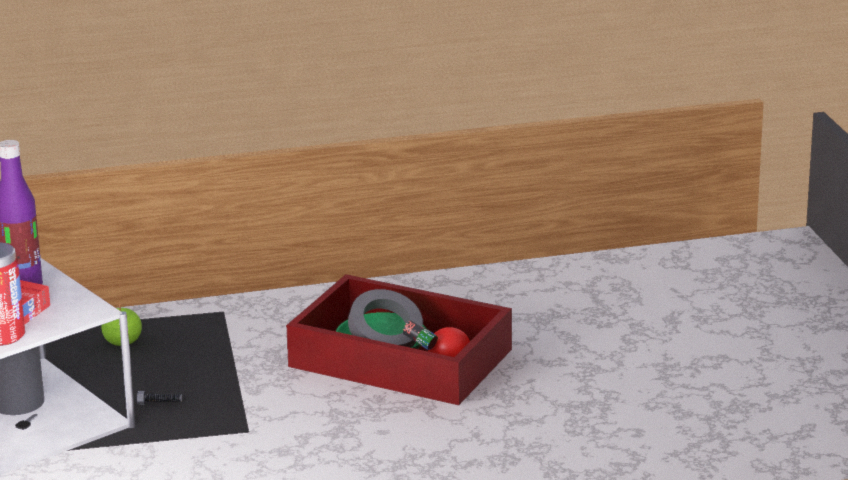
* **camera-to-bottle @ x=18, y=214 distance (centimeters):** 330
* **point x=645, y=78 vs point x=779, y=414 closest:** point x=779, y=414
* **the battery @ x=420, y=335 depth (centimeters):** 346
